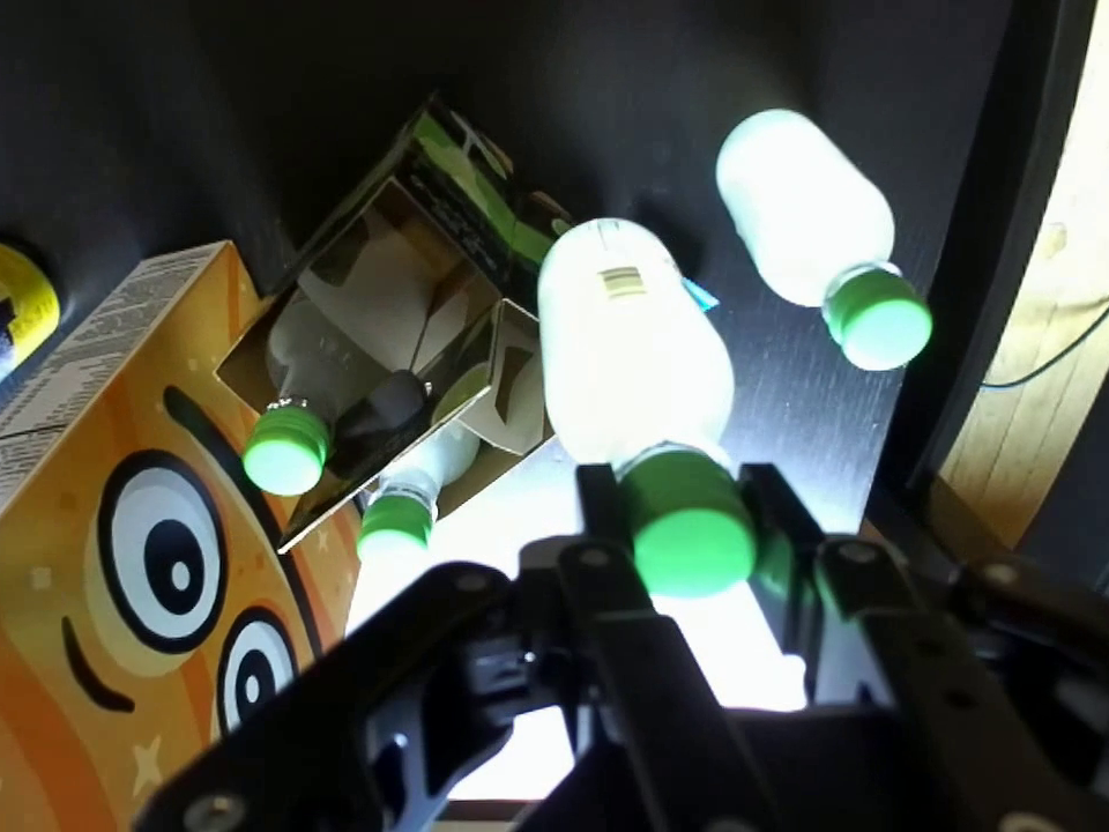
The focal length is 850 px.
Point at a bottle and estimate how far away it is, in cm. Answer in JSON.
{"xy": [808, 209], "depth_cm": 29.0}
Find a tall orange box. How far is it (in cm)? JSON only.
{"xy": [74, 614], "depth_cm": 25.4}
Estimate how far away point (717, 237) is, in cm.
40.4
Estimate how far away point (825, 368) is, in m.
0.443
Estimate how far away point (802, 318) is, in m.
0.427
